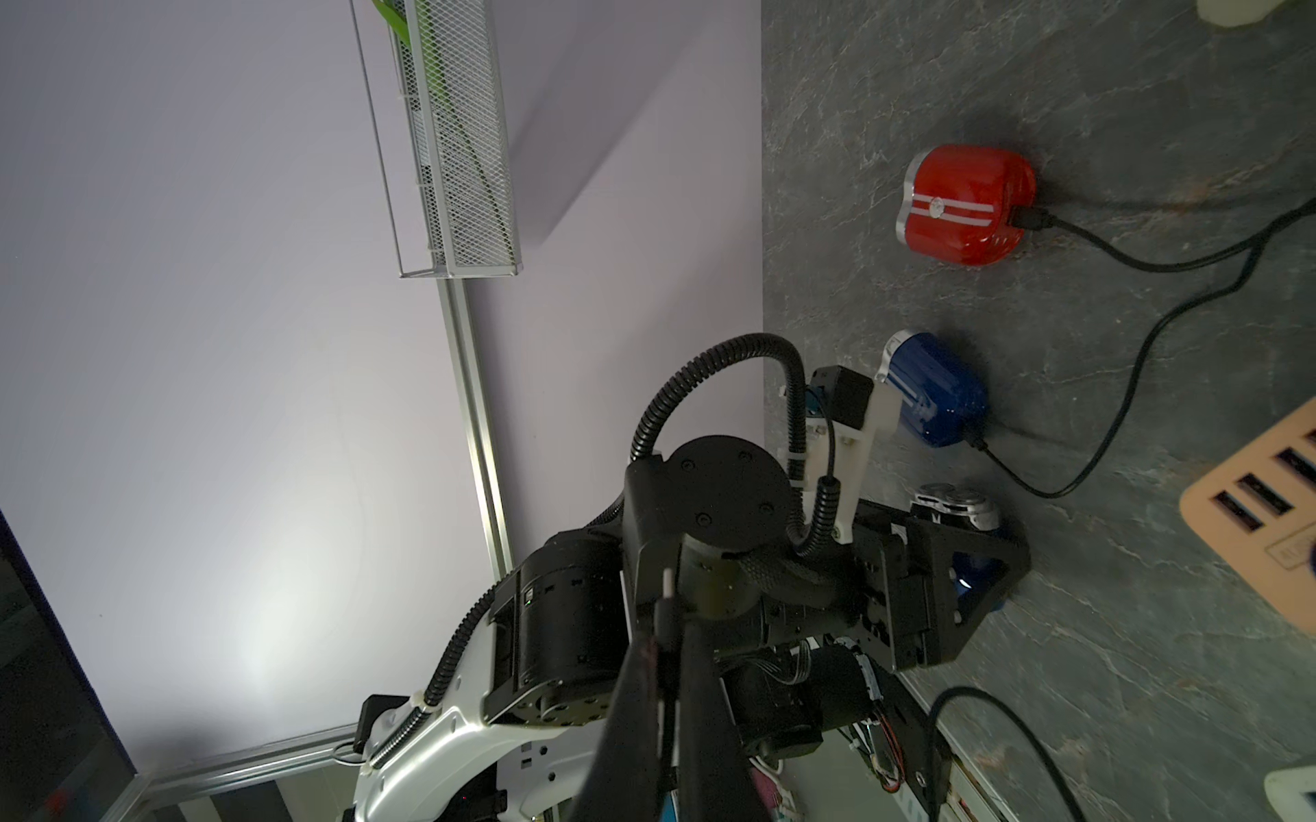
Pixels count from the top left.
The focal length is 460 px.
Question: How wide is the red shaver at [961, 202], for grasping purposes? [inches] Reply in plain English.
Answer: The real width of the red shaver at [961, 202] is roughly 2.4 in.

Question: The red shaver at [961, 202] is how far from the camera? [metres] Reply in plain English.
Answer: Measured from the camera, the red shaver at [961, 202] is 0.243 m away.

